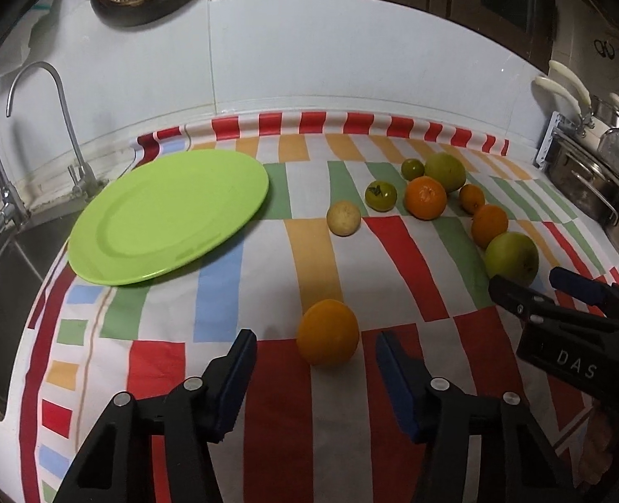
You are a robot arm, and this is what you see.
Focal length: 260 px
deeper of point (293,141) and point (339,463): point (293,141)
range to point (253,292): 6.5 in
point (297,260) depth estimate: 7.3 in
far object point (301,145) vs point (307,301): point (301,145)
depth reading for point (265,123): 14.2 in
